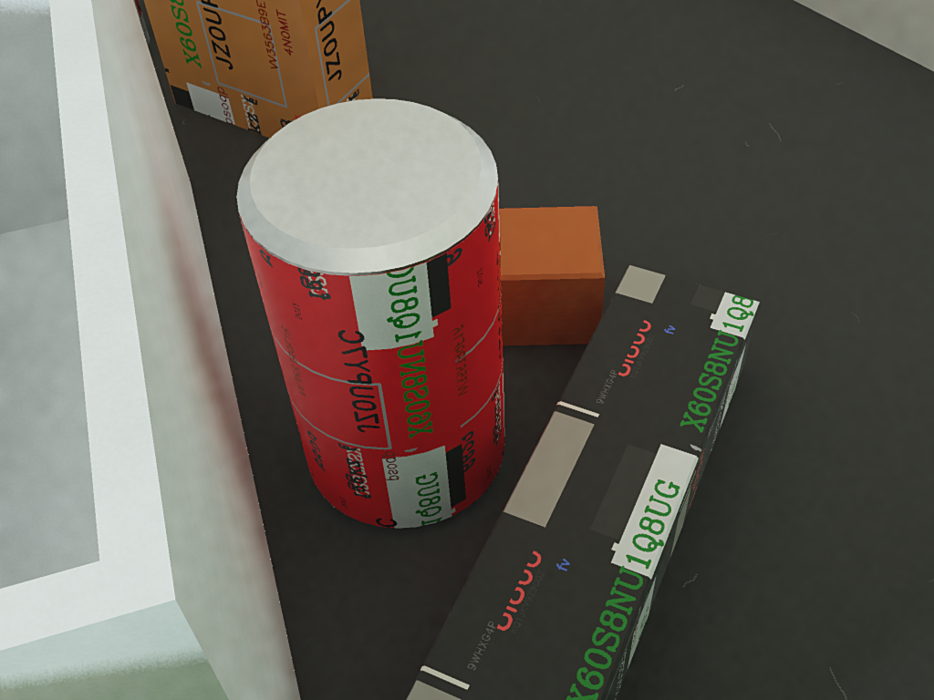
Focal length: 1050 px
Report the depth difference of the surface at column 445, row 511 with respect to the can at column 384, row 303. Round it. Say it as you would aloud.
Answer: eight centimetres
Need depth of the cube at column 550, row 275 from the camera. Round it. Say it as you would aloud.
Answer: thirty-six centimetres
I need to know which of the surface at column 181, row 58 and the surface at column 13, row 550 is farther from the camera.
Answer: the surface at column 181, row 58
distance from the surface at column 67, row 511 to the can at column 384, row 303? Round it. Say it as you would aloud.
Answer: fifteen centimetres
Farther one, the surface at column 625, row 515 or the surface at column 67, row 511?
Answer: the surface at column 67, row 511
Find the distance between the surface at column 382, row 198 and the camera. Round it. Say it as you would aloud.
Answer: twenty-five centimetres
